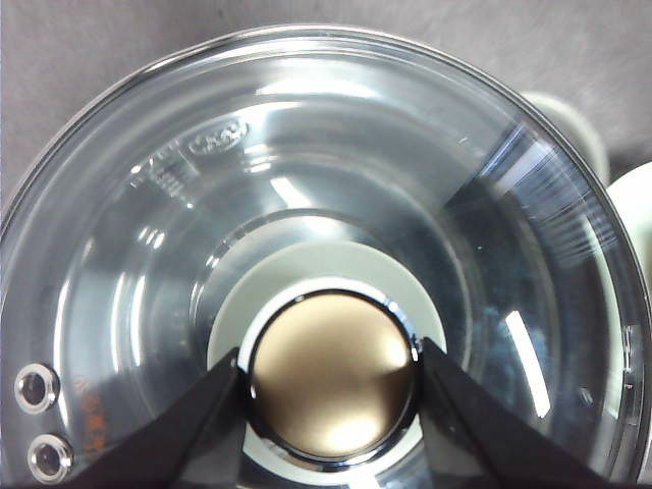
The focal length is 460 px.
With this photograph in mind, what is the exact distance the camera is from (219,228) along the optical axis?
26.3cm

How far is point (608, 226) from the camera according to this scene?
0.177 meters

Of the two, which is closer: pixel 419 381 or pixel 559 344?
pixel 419 381

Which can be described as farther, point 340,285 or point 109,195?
point 109,195

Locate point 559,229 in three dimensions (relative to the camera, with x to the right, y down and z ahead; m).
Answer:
(0.092, -0.006, 0.193)

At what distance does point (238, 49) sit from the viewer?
171mm

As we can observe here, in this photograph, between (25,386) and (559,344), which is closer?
(25,386)

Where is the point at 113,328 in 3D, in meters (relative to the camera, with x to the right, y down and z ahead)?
(-0.105, 0.039, 0.216)

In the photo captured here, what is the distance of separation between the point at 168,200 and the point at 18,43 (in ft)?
0.666

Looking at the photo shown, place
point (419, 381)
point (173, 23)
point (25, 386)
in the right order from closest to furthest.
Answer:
point (419, 381) < point (25, 386) < point (173, 23)

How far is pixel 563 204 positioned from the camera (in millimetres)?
188

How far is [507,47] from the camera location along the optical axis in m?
0.348

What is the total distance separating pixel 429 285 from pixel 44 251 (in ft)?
0.646

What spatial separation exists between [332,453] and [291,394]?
0.017 metres

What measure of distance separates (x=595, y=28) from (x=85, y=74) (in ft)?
1.230

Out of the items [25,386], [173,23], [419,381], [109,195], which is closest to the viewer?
[419,381]

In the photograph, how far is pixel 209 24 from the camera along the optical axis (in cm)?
32.8

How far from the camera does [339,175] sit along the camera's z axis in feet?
0.853

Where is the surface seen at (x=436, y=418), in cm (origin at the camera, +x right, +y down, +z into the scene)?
(2.0, 3.6, 9.5)

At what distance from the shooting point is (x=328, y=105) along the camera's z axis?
20.0 cm

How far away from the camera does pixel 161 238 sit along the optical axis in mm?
234

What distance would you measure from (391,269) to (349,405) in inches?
1.73
